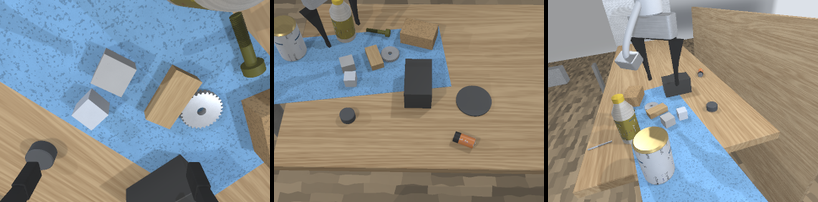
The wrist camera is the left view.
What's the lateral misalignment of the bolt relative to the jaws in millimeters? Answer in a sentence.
Compared with the fingertips, the bolt sits off to the side by 131 millimetres to the right.

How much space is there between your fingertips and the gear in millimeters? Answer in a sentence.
From the fingertips, the distance to the gear comes to 178 millimetres.

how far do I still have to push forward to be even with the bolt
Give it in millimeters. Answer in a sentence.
Looking down the gripper's axis, the fingertips are behind the bolt by 126 millimetres.

